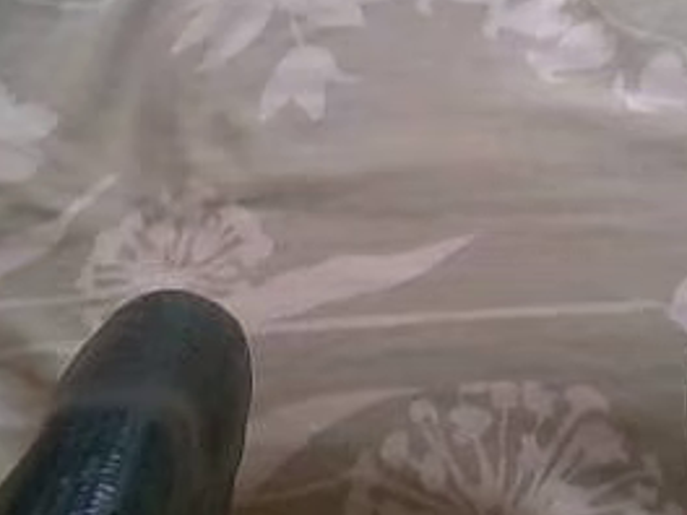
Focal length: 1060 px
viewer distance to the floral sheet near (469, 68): 32.7 centimetres
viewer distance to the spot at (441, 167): 31.0 centimetres
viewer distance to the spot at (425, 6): 34.3 centimetres
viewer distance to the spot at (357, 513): 27.6 centimetres
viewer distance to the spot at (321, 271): 29.9 centimetres
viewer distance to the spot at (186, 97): 33.8 centimetres
